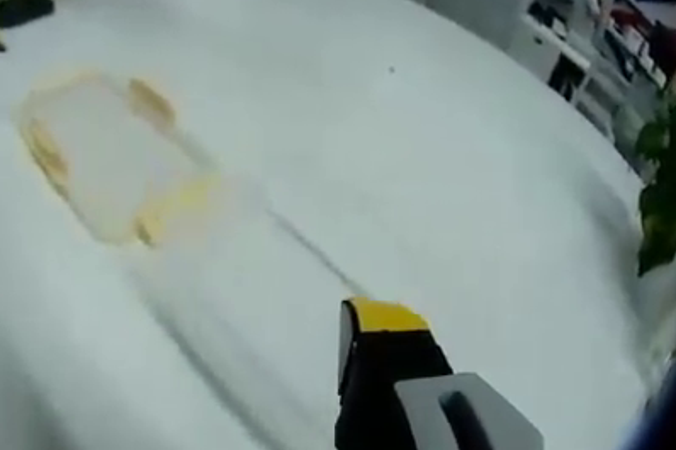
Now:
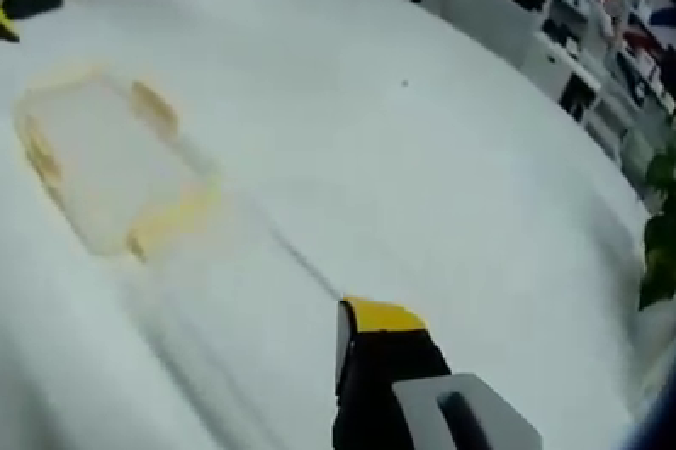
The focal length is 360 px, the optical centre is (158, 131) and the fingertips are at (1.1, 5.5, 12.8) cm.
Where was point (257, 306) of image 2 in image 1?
[263, 284]
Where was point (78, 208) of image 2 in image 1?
[85, 200]
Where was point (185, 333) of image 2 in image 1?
[194, 311]
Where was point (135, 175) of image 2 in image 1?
[137, 167]
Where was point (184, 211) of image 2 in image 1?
[186, 198]
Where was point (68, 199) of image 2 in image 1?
[74, 193]
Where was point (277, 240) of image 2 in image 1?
[280, 223]
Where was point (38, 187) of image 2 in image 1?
[44, 183]
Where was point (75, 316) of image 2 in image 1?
[86, 302]
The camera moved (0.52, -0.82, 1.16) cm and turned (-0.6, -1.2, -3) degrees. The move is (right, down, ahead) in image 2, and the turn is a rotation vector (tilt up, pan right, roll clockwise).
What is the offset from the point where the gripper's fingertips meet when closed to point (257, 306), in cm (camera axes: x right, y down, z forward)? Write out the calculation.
Same point in image 1: (263, 284)
Lens distortion: too large to triangulate
Estimated depth ≈ 18.6 cm
Right of the camera ≈ 5.7 cm
Down from the camera ≈ 10.2 cm
Offset = (right, down, depth) − fingertips = (5.7, 10.2, 18.6) − (1.1, 5.5, 12.8) = (4.6, 4.7, 5.8) cm
Would closing now pinch that exact spot? no
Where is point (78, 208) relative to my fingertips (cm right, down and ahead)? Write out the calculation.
Same point in image 1: (85, 200)
Lens distortion: small
Corrected for the turn = (85, 200) rotated by (0.6, 1.2, 3) degrees = (90, 192)
Disparity in y = 192 − 208 = -16 px
Pixels from centre = 192 − 131 = 61 px
Depth = (focal length × move down − pixels from centre × move ahead) ÷ disparity = (360 × (-0.82) − 61 × 1.16) ÷ (-16) = (-295.2 − 70.76) ÷ (-16) = -365.96 ÷ (-16) = 22.9 cm
Right of the camera ≈ -5.2 cm
Down from the camera ≈ 5.0 cm
Offset = (right, down, depth) − fingertips = (-5.2, 5.0, 22.9) − (1.1, 5.5, 12.8) = (-6.3, -0.5, 10.1) cm
Would closing now pinch that exact spot? no
